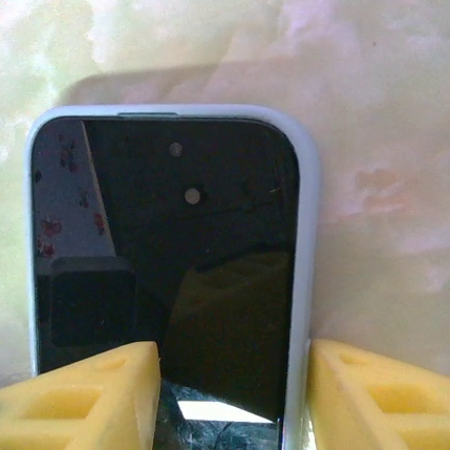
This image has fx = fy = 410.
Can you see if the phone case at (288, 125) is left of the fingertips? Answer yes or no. No
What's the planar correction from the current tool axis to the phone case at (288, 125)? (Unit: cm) Shift 1.2 cm right and 5.0 cm up.
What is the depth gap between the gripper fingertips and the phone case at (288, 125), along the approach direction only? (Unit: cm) Still 1.7 cm.
